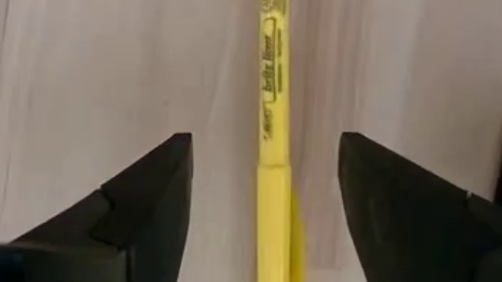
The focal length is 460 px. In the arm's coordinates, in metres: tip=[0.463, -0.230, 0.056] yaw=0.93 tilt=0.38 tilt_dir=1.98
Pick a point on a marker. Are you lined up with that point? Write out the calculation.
Marker: at (270, 126)
Where the gripper would land: (207, 124)
Gap right in the picture ≈ 0.019 m
Gap up in the picture ≈ 0.000 m
Picture right, in the arm's axes = (cos(yaw), sin(yaw)) = (cos(0.93), sin(0.93)) = (0.598, 0.802)
Picture up, in the arm's axes = (-sin(yaw), cos(yaw)) = (-0.802, 0.598)
Move = gap right × picture right + gap up × picture up = 0.019 × (0.598, 0.802) + 0.000 × (-0.802, 0.598) = (0.011, 0.015) m
Goal = tip + move = (0.463, -0.230) + (0.011, 0.015) = (0.474, -0.215) m
Distance to move = √(0.011² + 0.015²) = 0.019 m
Lined up (within 0.02 m)? 0.019 < 0.02, so yes
